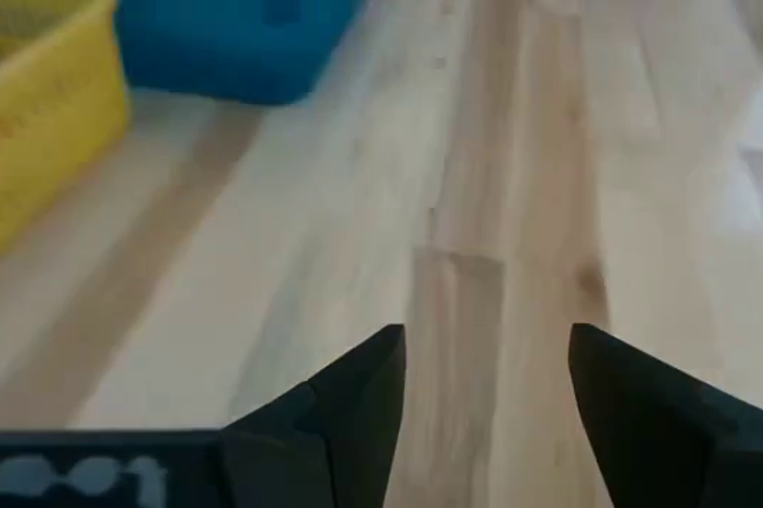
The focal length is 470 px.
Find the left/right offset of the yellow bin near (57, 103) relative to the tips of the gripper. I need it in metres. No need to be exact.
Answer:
Left: 0.16 m
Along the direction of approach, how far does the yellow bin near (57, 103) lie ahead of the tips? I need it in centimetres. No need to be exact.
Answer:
Approx. 9 cm
